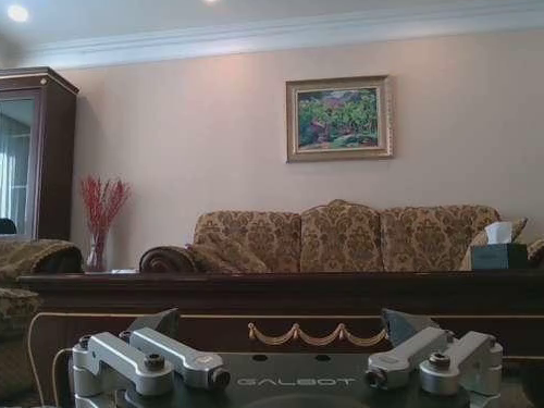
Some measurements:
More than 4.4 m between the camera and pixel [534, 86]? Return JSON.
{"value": false}
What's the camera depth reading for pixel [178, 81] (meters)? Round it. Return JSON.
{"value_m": 3.5}
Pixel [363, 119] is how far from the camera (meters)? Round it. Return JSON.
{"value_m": 3.2}
